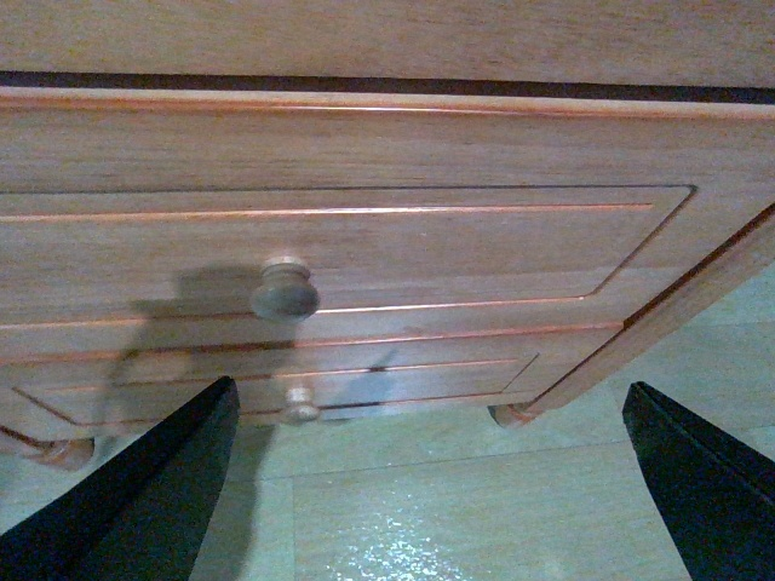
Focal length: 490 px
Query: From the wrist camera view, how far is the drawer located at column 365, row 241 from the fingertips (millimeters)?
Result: 70 mm
